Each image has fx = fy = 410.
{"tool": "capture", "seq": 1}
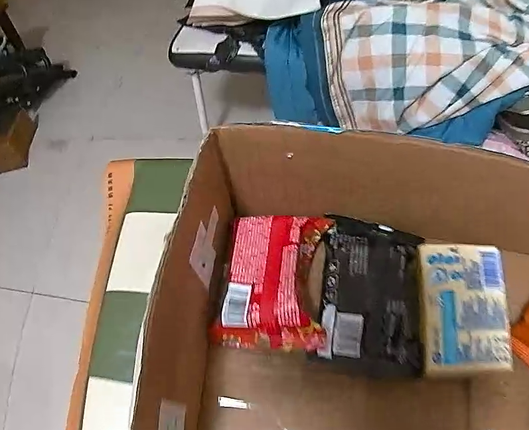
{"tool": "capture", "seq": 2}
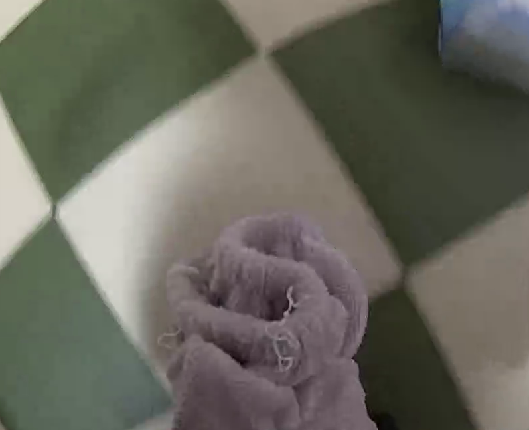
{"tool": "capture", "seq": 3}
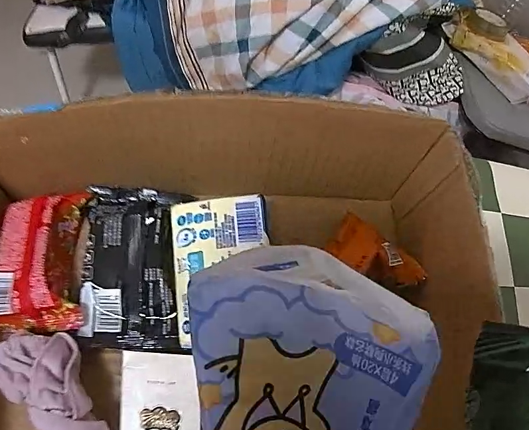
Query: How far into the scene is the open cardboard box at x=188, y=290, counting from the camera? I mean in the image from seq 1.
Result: Close to 24.2 centimeters.
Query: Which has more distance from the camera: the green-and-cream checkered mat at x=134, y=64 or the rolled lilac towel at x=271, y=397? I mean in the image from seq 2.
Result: Looks like the green-and-cream checkered mat.
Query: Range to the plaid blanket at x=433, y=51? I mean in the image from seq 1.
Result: The depth is 71.0 centimeters.
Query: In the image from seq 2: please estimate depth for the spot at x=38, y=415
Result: About 11.8 centimeters from the camera.
